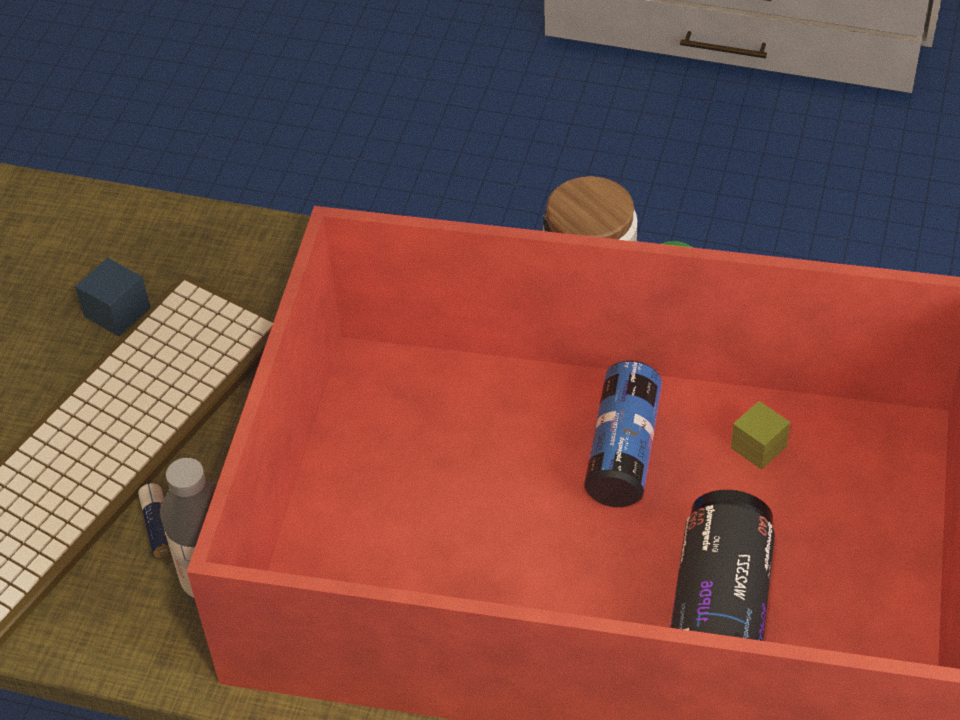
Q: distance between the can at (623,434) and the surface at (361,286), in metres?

That's roughly 0.3 m.

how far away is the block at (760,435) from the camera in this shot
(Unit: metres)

Depth: 1.7 m.

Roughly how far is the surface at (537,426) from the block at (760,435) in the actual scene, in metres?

Close to 0.2 m.

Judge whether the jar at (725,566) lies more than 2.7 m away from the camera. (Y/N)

N

